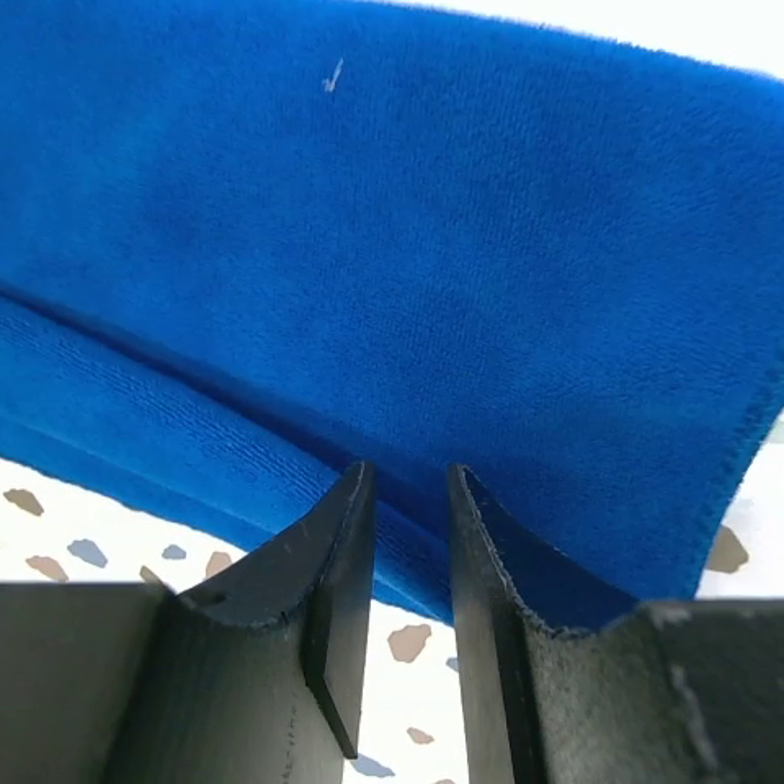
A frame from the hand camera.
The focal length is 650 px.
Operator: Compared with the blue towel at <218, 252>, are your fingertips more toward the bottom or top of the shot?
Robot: The fingertips are closer to the bottom edge than the blue towel at <218, 252>.
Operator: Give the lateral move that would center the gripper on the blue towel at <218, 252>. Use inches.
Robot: 1.9in left, more or less.
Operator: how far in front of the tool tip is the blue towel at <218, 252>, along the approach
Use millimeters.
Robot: Approx. 53mm.
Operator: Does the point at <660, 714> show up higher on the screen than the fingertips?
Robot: No.
